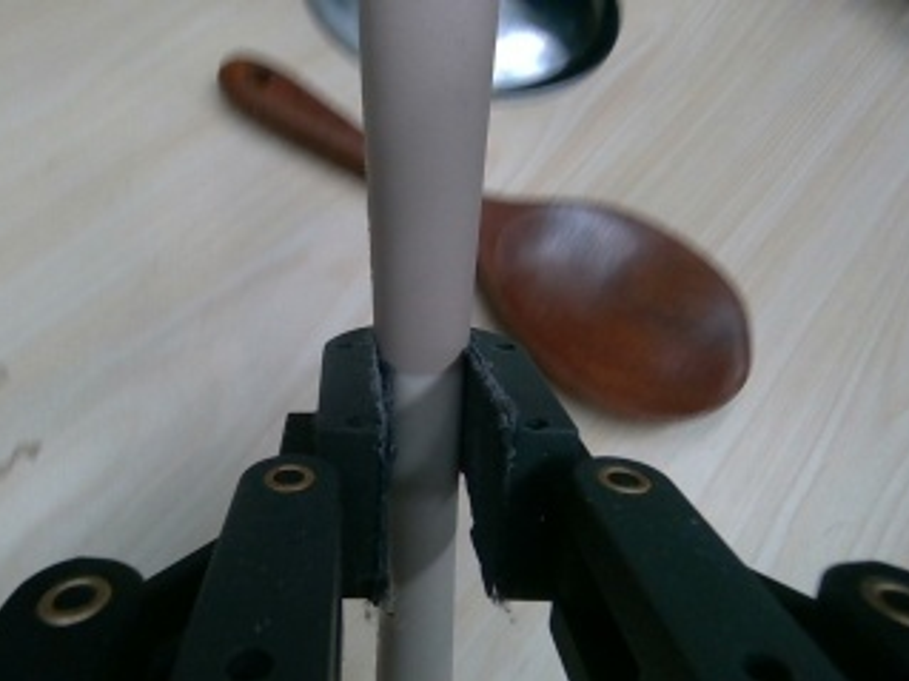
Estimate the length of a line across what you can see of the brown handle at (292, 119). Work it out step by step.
Physical size ≈ 2.0 cm
Edge pixels: (283, 136), (309, 92)
Size in the image = √((309 − 283)² + (136 − 92)²) = 51 px
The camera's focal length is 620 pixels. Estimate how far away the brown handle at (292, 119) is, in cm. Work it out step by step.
Depth = focal length × physical size / size in the image = 620 × 2.0 / 51 = 24.3 cm
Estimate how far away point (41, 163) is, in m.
0.22
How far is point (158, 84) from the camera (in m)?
0.24
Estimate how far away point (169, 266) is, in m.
0.21
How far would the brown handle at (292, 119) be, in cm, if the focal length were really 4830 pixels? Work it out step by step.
Depth = focal length × physical size / size in the image = 4830 × 2.0 / 51 = 189.4 cm
